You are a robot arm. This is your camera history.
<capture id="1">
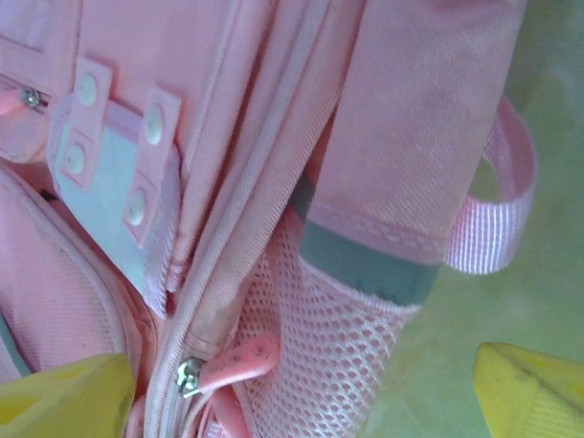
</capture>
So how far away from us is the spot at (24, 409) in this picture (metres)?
0.070 m
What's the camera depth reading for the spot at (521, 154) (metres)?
0.097 m
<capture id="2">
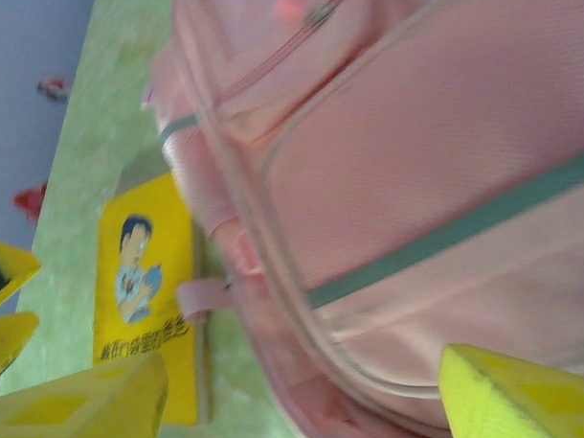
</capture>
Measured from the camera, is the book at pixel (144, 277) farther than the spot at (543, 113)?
Yes
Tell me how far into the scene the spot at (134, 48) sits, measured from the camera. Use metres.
0.438 m
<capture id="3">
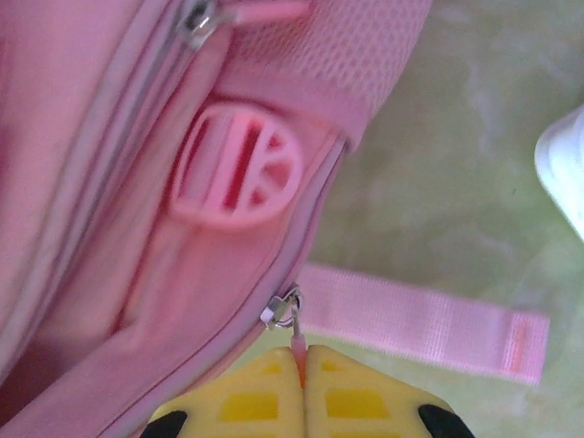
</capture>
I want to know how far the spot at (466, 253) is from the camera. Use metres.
0.150 m
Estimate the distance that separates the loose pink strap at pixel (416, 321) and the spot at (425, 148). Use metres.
0.071 m
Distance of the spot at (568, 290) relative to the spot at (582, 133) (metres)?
0.063 m
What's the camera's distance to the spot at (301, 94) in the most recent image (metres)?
0.113 m
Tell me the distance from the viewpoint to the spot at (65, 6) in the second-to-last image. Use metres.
0.567 m
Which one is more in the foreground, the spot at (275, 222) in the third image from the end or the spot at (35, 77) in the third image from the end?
The spot at (275, 222) in the third image from the end
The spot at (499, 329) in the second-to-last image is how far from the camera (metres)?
0.132 m
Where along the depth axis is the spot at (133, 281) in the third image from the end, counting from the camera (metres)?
0.150 m
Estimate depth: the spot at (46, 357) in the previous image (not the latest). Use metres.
0.431 m
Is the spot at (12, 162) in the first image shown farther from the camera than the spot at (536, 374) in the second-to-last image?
Yes
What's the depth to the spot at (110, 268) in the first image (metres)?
0.167 m
